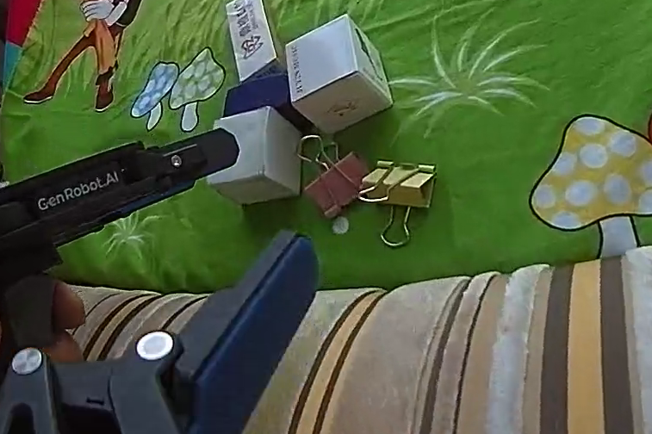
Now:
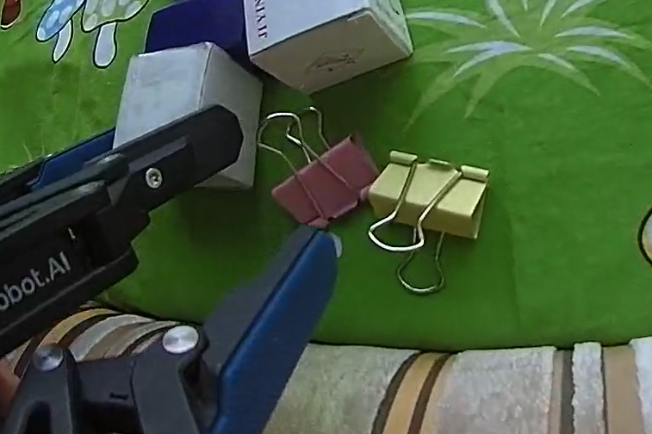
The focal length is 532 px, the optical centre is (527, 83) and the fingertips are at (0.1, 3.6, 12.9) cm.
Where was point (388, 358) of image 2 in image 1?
[353, 296]
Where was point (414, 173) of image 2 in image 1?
[390, 171]
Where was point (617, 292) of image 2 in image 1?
[515, 236]
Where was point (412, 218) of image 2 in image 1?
[386, 197]
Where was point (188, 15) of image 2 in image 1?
[251, 91]
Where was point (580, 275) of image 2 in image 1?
[493, 227]
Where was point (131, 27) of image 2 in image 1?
[209, 103]
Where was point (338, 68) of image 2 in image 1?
[346, 113]
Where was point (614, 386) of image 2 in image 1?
[486, 310]
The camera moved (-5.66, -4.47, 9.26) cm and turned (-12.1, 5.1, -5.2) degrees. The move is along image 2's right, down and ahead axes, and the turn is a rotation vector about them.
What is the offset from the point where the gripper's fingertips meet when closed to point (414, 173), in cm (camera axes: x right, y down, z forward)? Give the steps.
Same point in image 1: (390, 171)
Lens distortion: small
Without the rotation = (390, 171) rotated by (12.1, -5.1, 5.2) degrees = (337, 44)
Shift in y = 44 − 173 = -129 px
Pixels from centre = 44 − 83 = -39 px
Depth = (focal length × move down − pixels from centre × move ahead) / shift = (532 × (-4.47) − (-39) × 9.26) / (-129) = (-2378.04 − (-361.14)) / (-129) = -2016.9 / (-129) = 15.6 cm
Right of the camera = (x − centre x) × depth / focal length = (414 − 527) × 15.6 / 532 = -3.3 cm
Down from the camera = (y − centre y) × depth / focal length = (173 − 83) × 15.6 / 532 = 2.6 cm
From the fingertips = (right, down, depth) − fingertips = (-3.3, 2.6, 15.6) − (0.1, 3.6, 12.9) = (-3.4, -1.0, 2.7) cm
Between the fingers? no
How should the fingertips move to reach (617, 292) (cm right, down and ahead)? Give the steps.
Same point in image 1: (515, 236)
Lens distortion: large, but it mostly cancels out here
Without the rotation = (515, 236) rotated by (12.1, -5.1, 5.2) degrees = (460, 117)
Shift in y = 117 − 292 = -175 px
Pixels from centre = 117 − 83 = 34 px
Depth = (focal length × move down − pixels from centre × move ahead) / shift = (532 × (-4.47) − 34 × 9.26) / (-175) = (-2378.04 − 314.84) / (-175) = -2692.88 / (-175) = 15.4 cm
Right of the camera ≈ 2.8 cm
Down from the camera ≈ 6.5 cm
From the fingertips = (right, down, depth) − fingertips = (2.8, 6.5, 15.4) − (0.1, 3.6, 12.9) = (2.7, 2.9, 2.5) cm
Between the fingers? no
